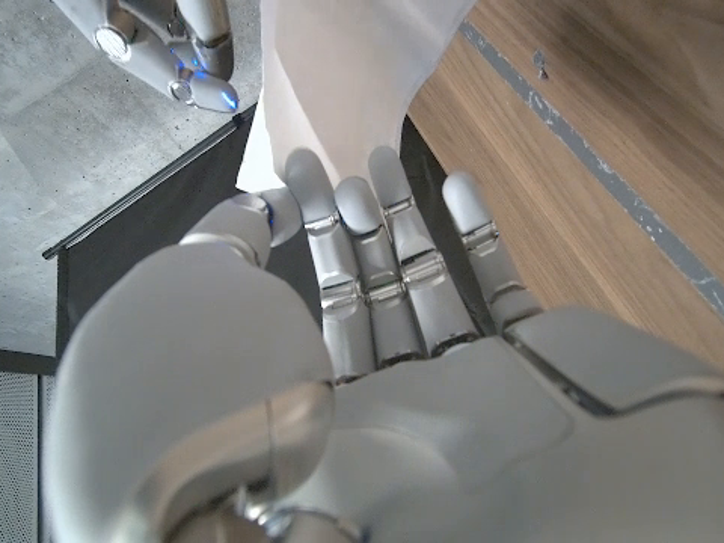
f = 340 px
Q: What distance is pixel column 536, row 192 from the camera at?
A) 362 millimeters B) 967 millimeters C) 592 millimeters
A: A
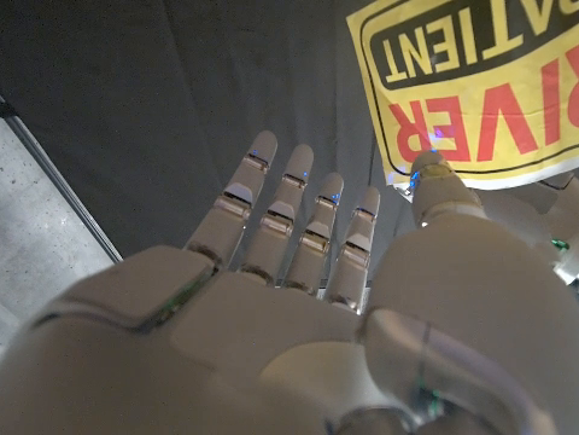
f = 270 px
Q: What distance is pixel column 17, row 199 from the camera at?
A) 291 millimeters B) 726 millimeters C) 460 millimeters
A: B
